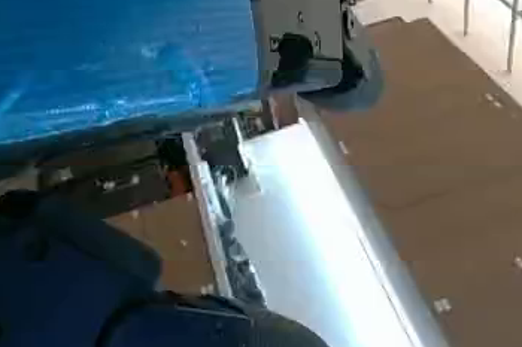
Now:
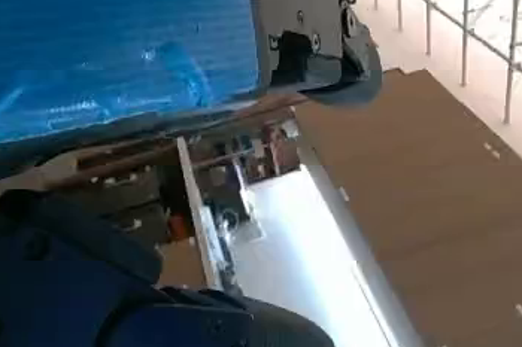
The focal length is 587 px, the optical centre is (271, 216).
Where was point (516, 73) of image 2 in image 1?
[520, 21]
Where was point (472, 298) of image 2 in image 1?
[471, 252]
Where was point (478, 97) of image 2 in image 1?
[479, 46]
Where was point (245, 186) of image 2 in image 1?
[243, 141]
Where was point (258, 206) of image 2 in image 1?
[257, 161]
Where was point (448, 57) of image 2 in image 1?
[450, 4]
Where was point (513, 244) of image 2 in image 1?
[514, 197]
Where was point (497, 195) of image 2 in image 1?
[498, 148]
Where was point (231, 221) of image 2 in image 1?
[230, 176]
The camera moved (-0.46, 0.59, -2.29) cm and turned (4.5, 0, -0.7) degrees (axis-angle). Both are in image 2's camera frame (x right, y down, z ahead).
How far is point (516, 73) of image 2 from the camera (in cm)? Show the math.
In image 1: (520, 21)
Lens distortion: small
Corrected for the turn = (520, 21) rotated by (-4.5, 0, 0.7) degrees = (516, 74)
Shift in y = 74 - 73 = 1 px, too small to triangulate
Estimated depth ≈ 372.6 cm
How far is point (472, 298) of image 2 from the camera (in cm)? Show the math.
In image 1: (471, 252)
Lens distortion: small
Corrected for the turn = (471, 252) rotated by (-4.5, 0, 0.7) degrees = (472, 301)
Shift in y = 301 - 298 = 3 px, too small to triangulate
Estimated depth ≈ 233.8 cm
